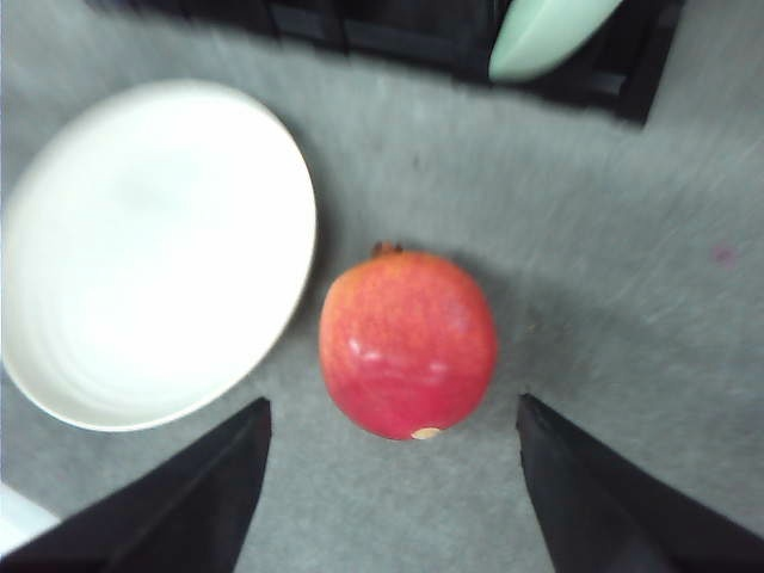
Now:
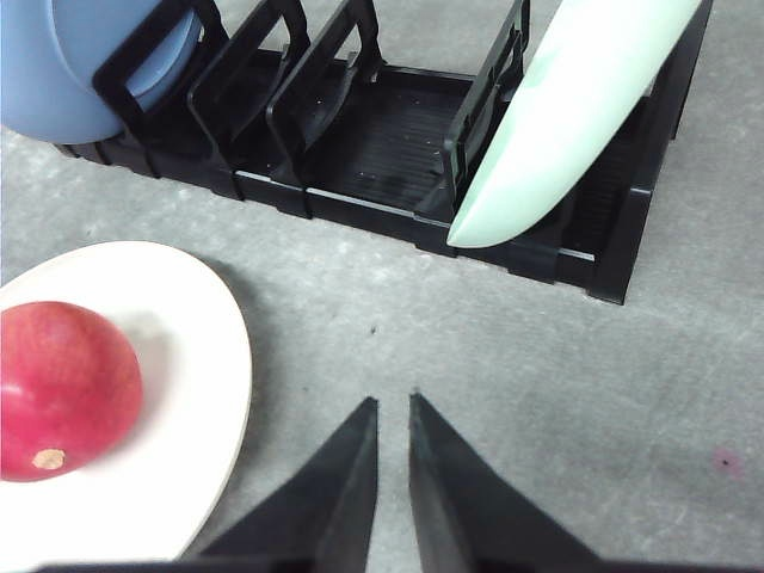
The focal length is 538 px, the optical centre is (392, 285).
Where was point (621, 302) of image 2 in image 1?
[642, 125]
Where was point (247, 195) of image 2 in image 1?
[283, 34]
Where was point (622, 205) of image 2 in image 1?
[658, 25]
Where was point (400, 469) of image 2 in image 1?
hidden
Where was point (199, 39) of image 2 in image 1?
out of view
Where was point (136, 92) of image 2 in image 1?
out of view
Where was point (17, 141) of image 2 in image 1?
out of view
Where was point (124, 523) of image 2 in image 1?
[216, 326]
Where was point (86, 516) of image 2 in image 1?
[180, 323]
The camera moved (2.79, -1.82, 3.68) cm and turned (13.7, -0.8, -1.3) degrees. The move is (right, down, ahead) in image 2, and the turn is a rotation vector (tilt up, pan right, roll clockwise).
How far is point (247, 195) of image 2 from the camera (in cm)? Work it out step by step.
Same point in image 1: (283, 34)
Lens distortion: small
Without the rotation = (283, 34) rotated by (-13.7, 0.8, 1.3) degrees = (303, 176)
Parallax in x = 303 - 247 = 56 px
Pixels from centre = 303 - 392 = -89 px
Depth = (focal length × move right - pixels from centre × move ahead) / parallax = (538 × 2.79 - (-89) × 3.68) / 56 = (1501.02 - (-327.52)) / 56 = 1828.54 / 56 = 32.7 cm
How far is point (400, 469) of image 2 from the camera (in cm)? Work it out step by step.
Same point in image 1: hidden, so can't triangulate
Depth by eye ≈ 23.3 cm
